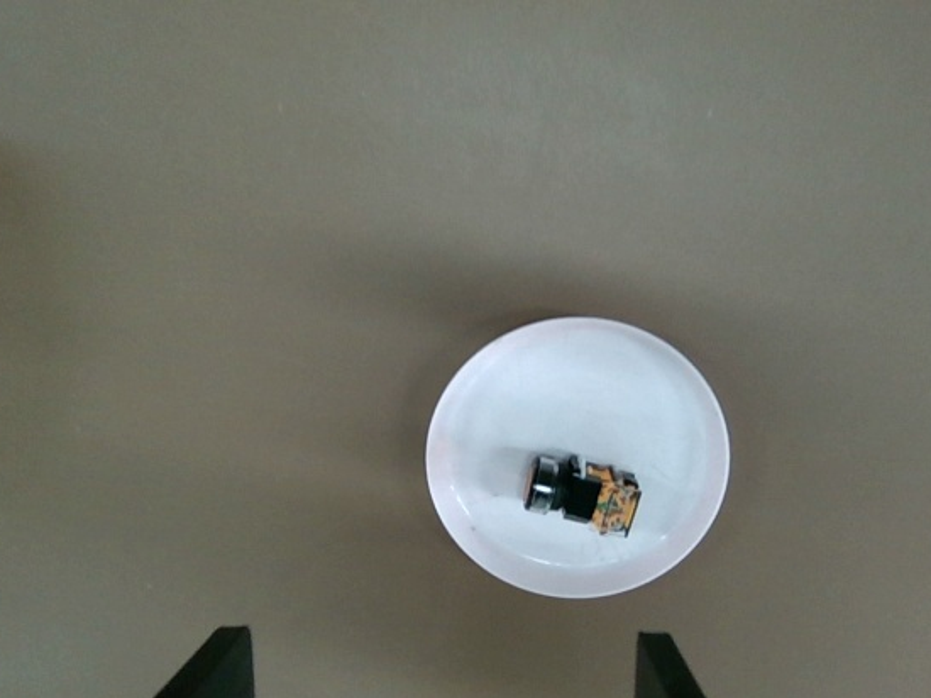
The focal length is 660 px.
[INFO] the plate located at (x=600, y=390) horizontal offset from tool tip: right by 7.8 cm
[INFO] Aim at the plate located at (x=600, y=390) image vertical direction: up
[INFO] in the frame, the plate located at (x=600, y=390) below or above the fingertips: above
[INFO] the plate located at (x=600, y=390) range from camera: 40.1 cm
